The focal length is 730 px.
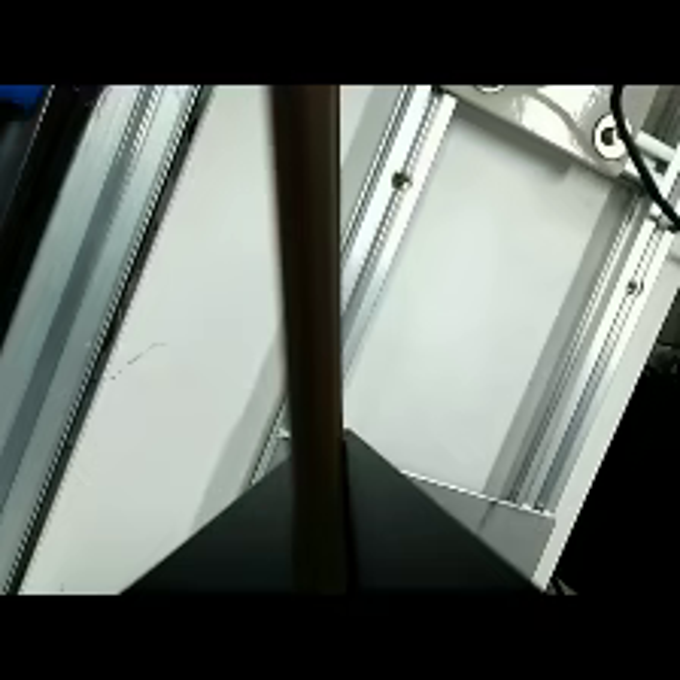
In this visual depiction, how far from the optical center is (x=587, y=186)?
34.0cm

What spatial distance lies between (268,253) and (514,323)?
0.404 feet

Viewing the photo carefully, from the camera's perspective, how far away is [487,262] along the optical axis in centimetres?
33.3

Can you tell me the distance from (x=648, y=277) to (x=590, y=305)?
0.03 meters

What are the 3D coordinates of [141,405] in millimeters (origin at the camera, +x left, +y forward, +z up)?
(73, 302, -23)

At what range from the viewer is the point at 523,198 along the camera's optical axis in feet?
1.09

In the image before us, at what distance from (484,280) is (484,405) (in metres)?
0.06

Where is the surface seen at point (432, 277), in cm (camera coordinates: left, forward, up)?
(-5.2, 32.6, 3.3)

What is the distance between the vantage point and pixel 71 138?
0.28 metres

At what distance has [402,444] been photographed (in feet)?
1.12

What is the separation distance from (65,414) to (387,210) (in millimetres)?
156

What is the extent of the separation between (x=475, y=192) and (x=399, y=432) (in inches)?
4.48

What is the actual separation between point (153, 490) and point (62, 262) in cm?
10.2

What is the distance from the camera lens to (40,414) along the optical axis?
0.29 meters

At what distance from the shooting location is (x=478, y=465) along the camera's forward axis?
1.162 feet

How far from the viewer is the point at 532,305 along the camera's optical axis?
344mm

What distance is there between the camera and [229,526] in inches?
2.95

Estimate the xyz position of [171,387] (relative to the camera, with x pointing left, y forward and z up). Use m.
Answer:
(0.061, 0.304, -0.015)
